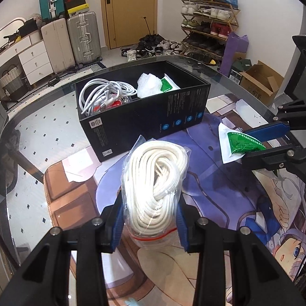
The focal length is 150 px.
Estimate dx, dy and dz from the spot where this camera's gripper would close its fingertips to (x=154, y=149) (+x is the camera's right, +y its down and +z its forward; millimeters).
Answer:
(4, -42, 8)

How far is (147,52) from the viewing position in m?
1.389

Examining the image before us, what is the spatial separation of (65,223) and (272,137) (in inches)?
10.31

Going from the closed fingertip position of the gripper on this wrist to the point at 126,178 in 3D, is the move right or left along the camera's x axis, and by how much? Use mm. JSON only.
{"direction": "left", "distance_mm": 20}

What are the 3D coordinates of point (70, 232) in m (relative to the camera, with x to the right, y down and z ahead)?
(-0.050, 0.048, 0.068)

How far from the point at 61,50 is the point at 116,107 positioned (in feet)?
5.935

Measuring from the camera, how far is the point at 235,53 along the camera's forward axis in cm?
97.2

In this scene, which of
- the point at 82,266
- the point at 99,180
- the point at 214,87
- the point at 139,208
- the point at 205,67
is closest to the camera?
the point at 82,266

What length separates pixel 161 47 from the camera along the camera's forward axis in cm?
147.7

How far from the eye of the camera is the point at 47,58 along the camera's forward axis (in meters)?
1.060

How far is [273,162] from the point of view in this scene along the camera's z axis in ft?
0.296

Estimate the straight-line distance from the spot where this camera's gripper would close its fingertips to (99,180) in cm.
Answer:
8.0

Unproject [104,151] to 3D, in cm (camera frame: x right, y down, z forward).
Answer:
(-6.1, -0.2, 17.7)

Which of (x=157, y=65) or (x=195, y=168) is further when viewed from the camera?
(x=157, y=65)

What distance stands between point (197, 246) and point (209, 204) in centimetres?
10.5

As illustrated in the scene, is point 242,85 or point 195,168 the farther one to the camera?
point 242,85

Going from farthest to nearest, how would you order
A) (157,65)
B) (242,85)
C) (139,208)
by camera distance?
(242,85)
(157,65)
(139,208)

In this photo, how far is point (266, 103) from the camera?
93.5 centimetres

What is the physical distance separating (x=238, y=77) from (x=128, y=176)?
1.475 meters

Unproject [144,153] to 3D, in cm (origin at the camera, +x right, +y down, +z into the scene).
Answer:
(-0.7, 0.1, 13.2)

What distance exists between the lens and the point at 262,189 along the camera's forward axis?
0.548ft

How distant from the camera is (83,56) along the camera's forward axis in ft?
4.317

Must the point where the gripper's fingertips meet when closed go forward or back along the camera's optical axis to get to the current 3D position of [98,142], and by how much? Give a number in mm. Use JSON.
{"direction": "forward", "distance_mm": 31}

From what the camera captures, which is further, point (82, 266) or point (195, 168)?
point (195, 168)

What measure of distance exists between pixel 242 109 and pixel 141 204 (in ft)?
0.992

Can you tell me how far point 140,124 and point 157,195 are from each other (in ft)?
0.313

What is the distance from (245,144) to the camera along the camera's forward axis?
11.4 cm
